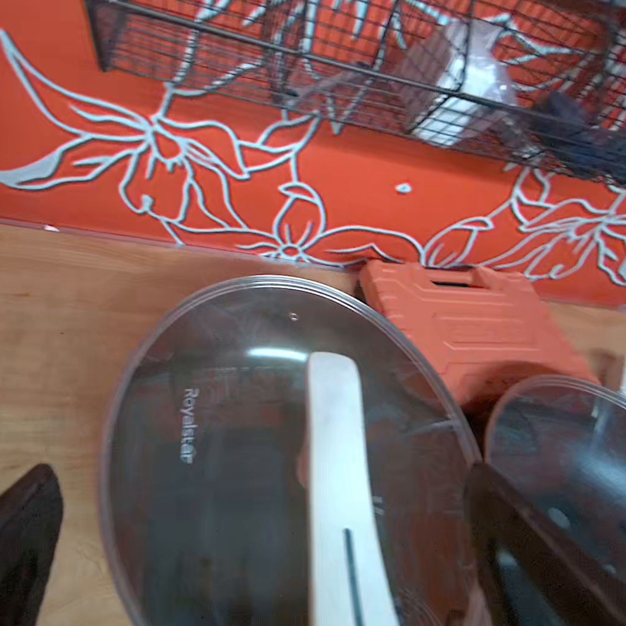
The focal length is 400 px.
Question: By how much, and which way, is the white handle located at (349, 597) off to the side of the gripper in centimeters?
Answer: right 4.8 centimeters

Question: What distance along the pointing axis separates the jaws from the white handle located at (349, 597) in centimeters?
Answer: about 5.1 centimeters

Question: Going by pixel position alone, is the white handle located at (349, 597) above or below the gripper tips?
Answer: below

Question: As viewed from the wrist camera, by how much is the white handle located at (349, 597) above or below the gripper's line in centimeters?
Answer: down 16.1 centimeters

